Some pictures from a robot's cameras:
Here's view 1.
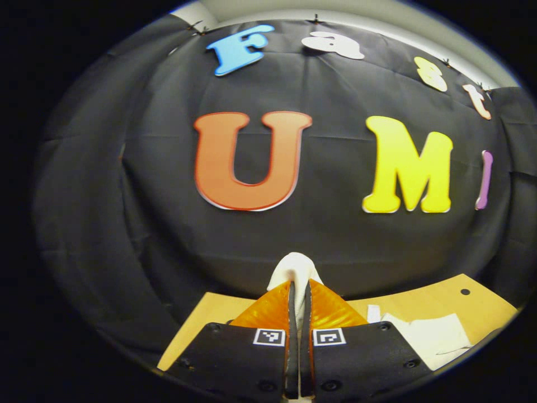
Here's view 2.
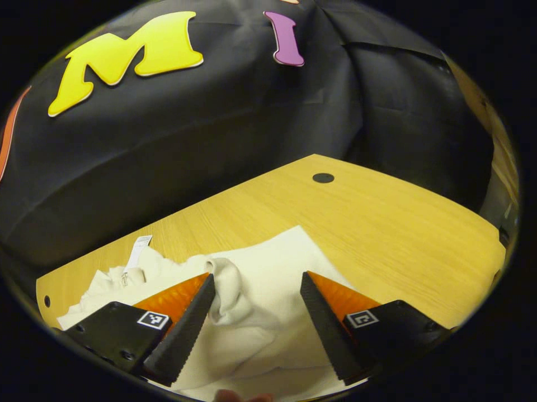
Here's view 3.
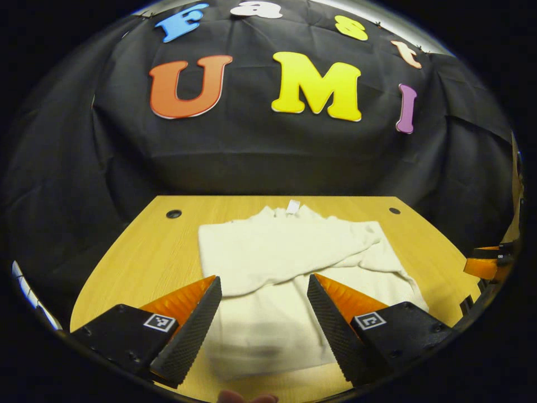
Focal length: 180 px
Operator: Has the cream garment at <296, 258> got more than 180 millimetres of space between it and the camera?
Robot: yes
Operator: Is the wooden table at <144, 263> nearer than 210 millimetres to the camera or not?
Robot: no
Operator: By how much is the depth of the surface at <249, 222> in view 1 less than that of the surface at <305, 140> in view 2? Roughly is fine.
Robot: 84 millimetres
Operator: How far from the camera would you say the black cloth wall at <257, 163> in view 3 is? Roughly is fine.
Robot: 630 millimetres
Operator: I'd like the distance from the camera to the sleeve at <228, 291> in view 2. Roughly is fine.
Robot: 143 millimetres
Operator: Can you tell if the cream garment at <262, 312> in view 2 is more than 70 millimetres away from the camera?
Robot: yes
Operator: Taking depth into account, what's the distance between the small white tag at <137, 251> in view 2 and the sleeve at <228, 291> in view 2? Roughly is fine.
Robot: 240 millimetres
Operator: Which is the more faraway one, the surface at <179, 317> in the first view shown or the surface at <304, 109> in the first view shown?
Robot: the surface at <179, 317> in the first view shown
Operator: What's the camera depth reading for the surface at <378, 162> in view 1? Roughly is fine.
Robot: 384 millimetres
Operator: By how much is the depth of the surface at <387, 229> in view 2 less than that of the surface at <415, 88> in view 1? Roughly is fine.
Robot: 62 millimetres
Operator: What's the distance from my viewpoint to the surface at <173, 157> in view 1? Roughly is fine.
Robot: 451 millimetres
